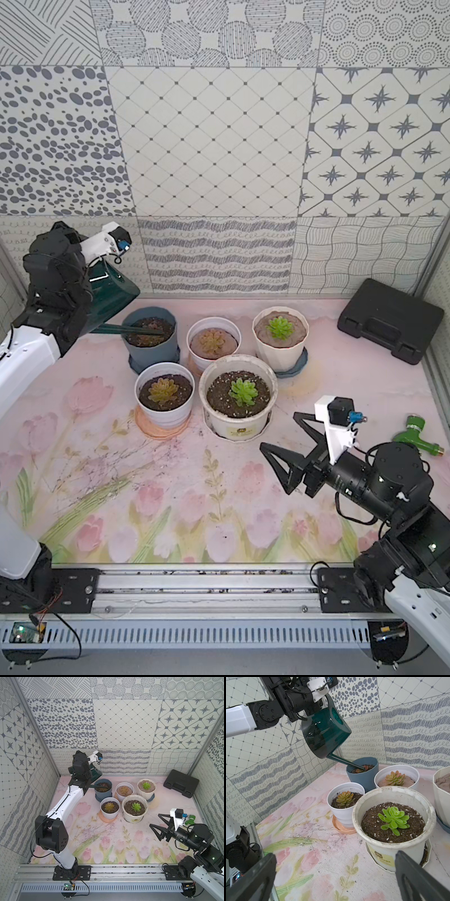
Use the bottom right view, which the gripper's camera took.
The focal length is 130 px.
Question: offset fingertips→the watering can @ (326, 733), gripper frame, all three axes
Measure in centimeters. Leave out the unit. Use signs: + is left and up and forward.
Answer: [3.0, 4.6, 42.3]

